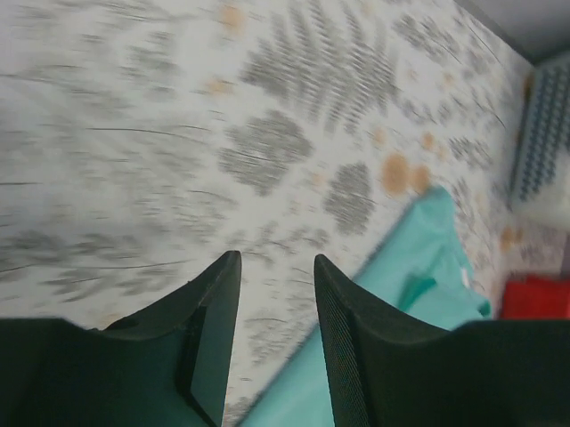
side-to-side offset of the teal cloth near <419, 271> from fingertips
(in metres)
right by 0.143
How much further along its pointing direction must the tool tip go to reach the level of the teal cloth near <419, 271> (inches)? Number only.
4.0
